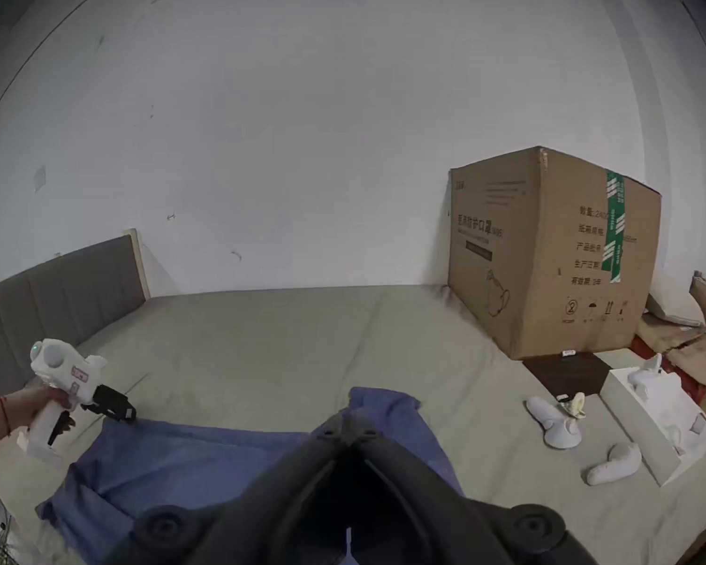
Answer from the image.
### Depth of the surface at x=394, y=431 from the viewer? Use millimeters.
366 millimeters

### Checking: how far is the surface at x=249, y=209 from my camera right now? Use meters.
1.064 meters

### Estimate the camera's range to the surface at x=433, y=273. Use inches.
44.8 inches

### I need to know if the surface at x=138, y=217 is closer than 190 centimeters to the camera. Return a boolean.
true

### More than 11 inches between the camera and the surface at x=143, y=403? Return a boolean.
true

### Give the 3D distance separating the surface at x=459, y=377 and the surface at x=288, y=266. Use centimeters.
85.0 centimeters

